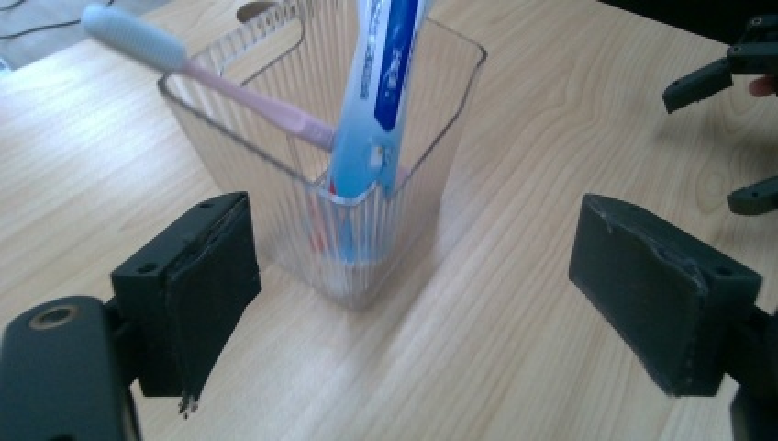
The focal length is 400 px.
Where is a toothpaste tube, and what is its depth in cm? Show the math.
Position in the image: (367, 136)
Edges: (346, 92), (404, 102)
Span in the image = sqrt((404 - 346)**2 + (102 - 92)**2) = 59 px
Real span ~ 2.5 cm
Distance = focal length * real span / span in the image = 400 * 2.5 / 59 = 16.9 cm
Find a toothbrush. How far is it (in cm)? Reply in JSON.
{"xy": [127, 33], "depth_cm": 13.7}
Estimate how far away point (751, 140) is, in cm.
30.6
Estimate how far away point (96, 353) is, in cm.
5.4
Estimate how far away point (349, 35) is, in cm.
22.1
